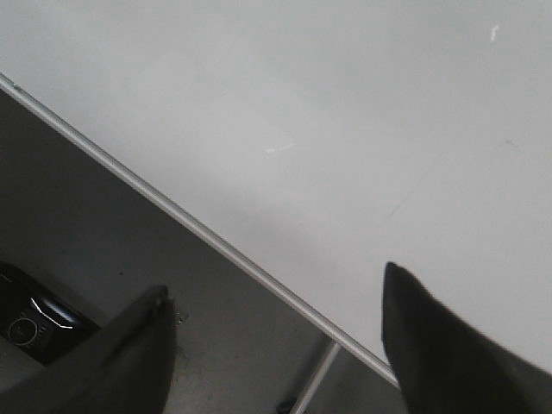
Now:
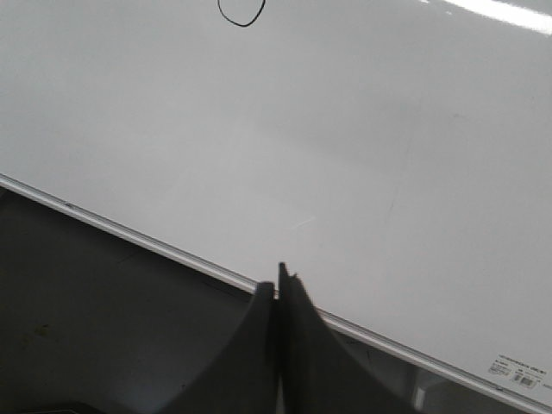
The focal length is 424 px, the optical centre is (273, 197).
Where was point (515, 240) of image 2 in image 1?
[510, 287]
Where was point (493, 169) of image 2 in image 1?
[523, 214]
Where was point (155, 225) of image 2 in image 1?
[118, 145]
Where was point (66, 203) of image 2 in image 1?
[15, 86]
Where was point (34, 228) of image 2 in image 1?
out of view
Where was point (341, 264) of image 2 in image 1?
[316, 250]
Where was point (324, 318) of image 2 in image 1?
[281, 292]
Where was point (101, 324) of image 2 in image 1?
[46, 194]
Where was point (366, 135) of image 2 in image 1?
[396, 131]
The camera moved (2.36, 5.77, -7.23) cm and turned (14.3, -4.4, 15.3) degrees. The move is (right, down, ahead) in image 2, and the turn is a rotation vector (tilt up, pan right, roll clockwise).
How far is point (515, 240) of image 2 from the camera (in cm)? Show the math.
Match in image 1: (510, 287)
Lens distortion: small
With the camera's turn undone = (510, 287) rotated by (-14.3, 4.4, -15.3) degrees = (606, 331)
Shift in x = 606 - 515 = 91 px
Pixels from centre = 606 - 273 = 333 px
Depth = (focal length × move right - pixels from centre × move ahead) / shift = (424 × 2.36 - 333 × (-7.23)) / 91 = (1000.64 - (-2407.59)) / 91 = 3408.23 / 91 = 37.5 cm
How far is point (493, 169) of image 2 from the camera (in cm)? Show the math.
Match in image 1: (523, 214)
Lens distortion: small
With the camera's turn undone = (523, 214) rotated by (-14.3, 4.4, -15.3) degrees = (585, 248)
Shift in x = 585 - 493 = 92 px
Pixels from centre = 585 - 273 = 312 px
Depth = (focal length × move right - pixels from centre × move ahead) / shift = (424 × 2.36 - 312 × (-7.23)) / 92 = (1000.64 - (-2255.76)) / 92 = 3256.4 / 92 = 35.4 cm
